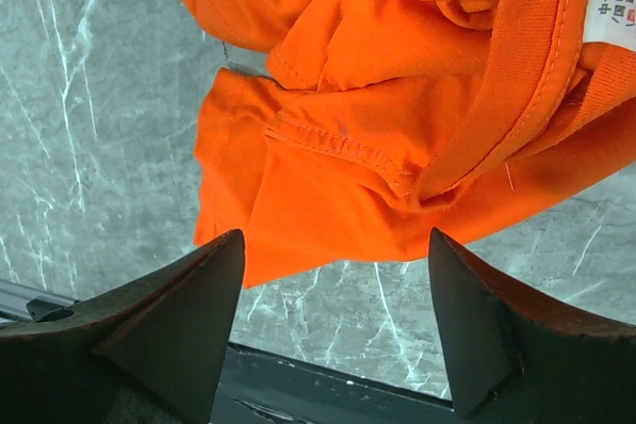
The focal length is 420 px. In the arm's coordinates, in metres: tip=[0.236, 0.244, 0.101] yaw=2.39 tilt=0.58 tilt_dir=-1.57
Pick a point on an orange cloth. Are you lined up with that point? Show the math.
Orange cloth: pixel (439, 97)
Where the gripper would land: (393, 174)
Gap right in the image ≈ 0.019 m
Gap up in the image ≈ 0.040 m
Image right, in the arm's axes = (cos(yaw), sin(yaw)) = (cos(2.39), sin(2.39)) = (-0.731, 0.683)
Image up, in the arm's axes = (-sin(yaw), cos(yaw)) = (-0.683, -0.731)
Move = gap right × image right + gap up × image up = 0.019 × (-0.731, 0.683) + 0.040 × (-0.683, -0.731) = (-0.041, -0.016) m
Goal = tip + move = (0.236, 0.244) + (-0.041, -0.016) = (0.195, 0.228) m
Distance to move = √((-0.041)² + (-0.016)²) = 0.044 m
Lined up (within 0.02 m)? 0.044 ≥ 0.02, so no
